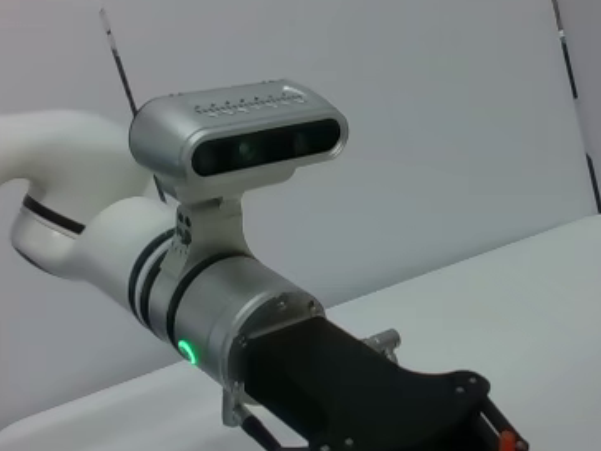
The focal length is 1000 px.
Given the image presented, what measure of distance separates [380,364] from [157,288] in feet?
0.414

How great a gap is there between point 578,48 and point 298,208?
1.000 ft

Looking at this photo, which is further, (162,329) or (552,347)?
(552,347)

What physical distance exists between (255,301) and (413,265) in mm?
516

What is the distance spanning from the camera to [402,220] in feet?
3.089

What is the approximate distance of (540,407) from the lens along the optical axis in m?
0.581

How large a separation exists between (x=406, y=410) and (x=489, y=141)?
23.40 inches

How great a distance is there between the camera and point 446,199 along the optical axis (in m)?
0.948

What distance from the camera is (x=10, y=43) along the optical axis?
825 millimetres

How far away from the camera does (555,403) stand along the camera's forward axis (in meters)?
0.580

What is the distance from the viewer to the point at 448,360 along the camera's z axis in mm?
699

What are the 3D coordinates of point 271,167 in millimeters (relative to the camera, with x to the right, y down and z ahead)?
(-13, -26, 446)

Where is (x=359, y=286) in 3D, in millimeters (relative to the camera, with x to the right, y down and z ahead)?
(55, 58, 943)

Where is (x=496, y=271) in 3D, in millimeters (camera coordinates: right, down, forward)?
(175, 41, 885)

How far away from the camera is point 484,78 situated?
937mm

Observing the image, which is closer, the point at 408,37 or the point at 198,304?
the point at 198,304

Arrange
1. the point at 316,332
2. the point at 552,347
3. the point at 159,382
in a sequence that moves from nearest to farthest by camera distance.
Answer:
1. the point at 316,332
2. the point at 552,347
3. the point at 159,382

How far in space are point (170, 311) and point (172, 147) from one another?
0.303 ft

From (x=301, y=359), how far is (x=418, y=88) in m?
0.539

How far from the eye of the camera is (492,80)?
0.939 metres

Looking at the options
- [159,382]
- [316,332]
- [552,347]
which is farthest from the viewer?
[159,382]

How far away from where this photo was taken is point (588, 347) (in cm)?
64.8

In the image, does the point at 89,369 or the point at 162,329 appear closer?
the point at 162,329
